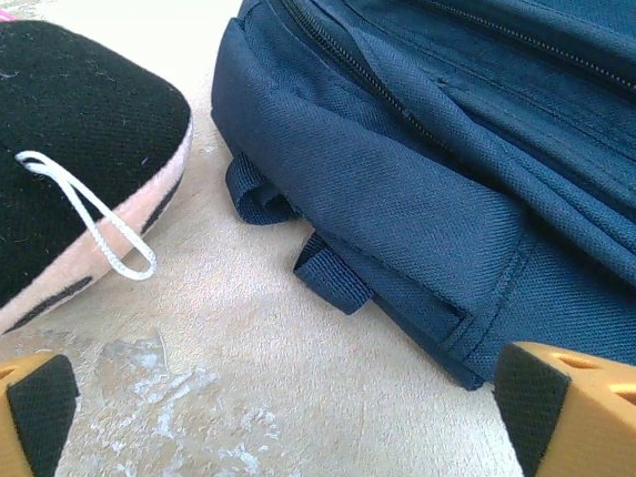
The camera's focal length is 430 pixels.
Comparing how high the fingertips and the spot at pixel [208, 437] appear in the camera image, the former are higher.
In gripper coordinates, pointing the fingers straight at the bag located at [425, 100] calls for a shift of 1.8 inches to the right and 1.7 inches up.
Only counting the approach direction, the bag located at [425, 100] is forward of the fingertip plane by 2.6 inches.
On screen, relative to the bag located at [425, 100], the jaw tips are lower.
